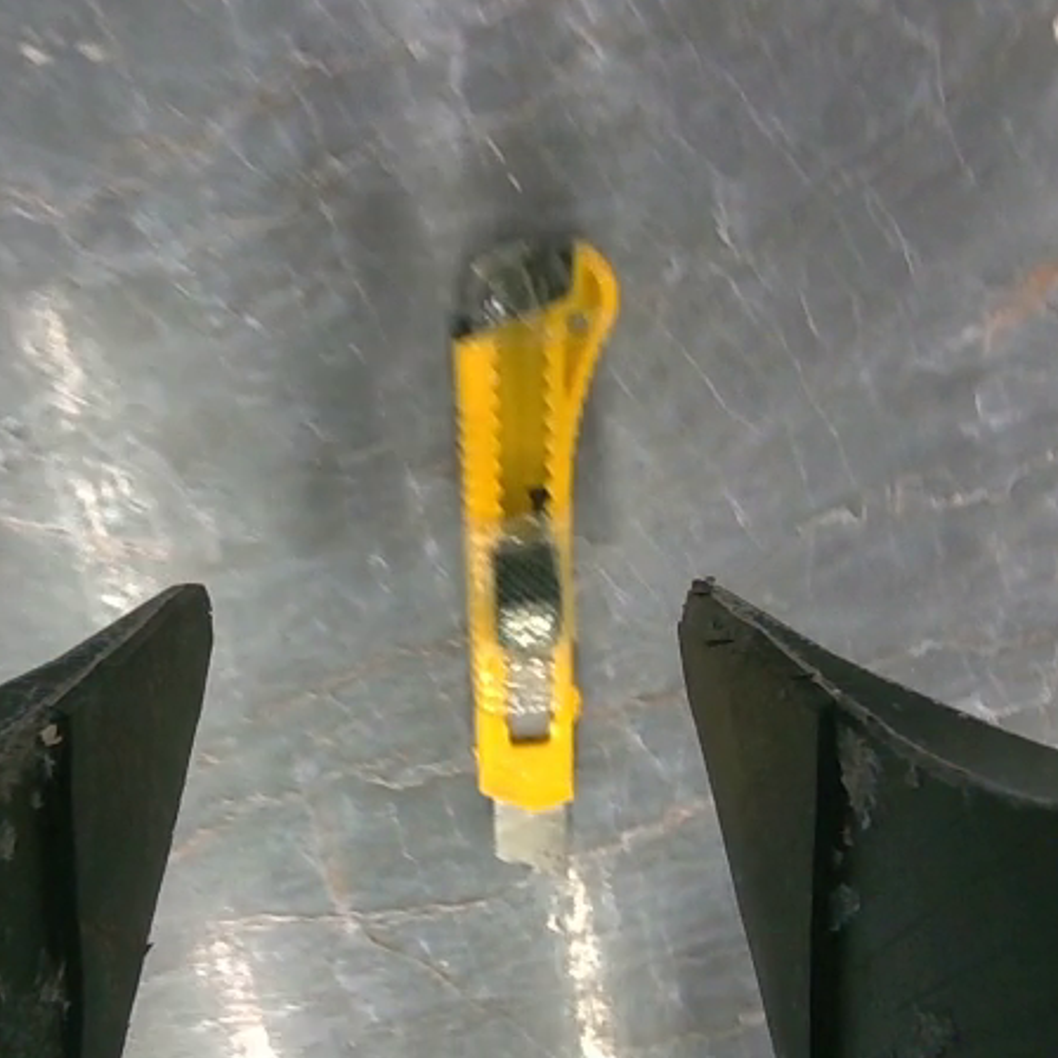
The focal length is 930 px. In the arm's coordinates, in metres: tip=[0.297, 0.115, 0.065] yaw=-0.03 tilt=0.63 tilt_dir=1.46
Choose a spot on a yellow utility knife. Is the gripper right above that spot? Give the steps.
Yellow utility knife: at (537, 315)
Where the gripper would land: (428, 518)
Error right in the image: about 0.022 m
Error up in the image: about 0.044 m
Image right, in the arm's axes = (cos(yaw), sin(yaw)) = (cos(-0.03), sin(-0.03)) = (1.000, -0.030)
Image up, in the arm's axes = (-sin(yaw), cos(yaw)) = (0.030, 1.000)
Move = error right * image right + error up * image up = 0.022 * (1.000, -0.030) + 0.044 * (0.030, 1.000) = (0.023, 0.043) m
Target = tip + move = (0.297, 0.115) + (0.023, 0.043) = (0.320, 0.158) m
Length of the move = sqrt(0.023^2 + 0.043^2) = 0.049 m
Lined up (within 0.02 m)? 0.049 >= 0.02, so no
